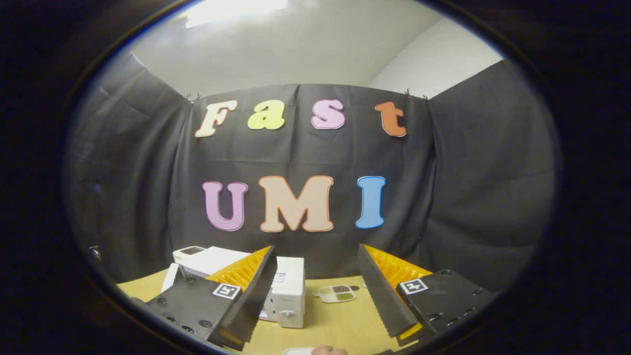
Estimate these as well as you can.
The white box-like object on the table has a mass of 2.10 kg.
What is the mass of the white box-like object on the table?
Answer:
2.10 kg
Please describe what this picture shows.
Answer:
A fisheye view shows two black and yellow gripper jaws above a yellowish tabletop with white objects on it, in front of a black curtain bearing colourful letters that spell "Fast UMI".
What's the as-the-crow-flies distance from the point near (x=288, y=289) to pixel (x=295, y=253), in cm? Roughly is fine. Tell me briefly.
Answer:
Looks like 46cm.
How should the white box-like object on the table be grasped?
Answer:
Gently, by its opposite sides.
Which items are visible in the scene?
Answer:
Gripper jaws, a white box-like object, a small pale object with dark sections, a table, a black curtain and colourful letters are visible.
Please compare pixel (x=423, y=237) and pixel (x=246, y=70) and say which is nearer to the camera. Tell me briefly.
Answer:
Going with pixel (x=423, y=237).
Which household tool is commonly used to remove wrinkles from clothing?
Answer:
An iron.
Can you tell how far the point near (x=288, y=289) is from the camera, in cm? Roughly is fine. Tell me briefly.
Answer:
Around 32cm.
